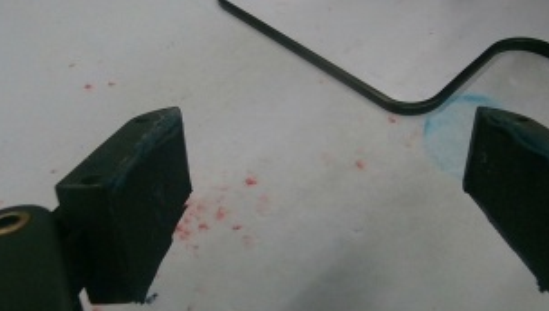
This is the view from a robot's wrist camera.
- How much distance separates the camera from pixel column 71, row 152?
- 0.186 m
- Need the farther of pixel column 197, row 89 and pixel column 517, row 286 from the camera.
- pixel column 197, row 89
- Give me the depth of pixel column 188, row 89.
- 0.202 m
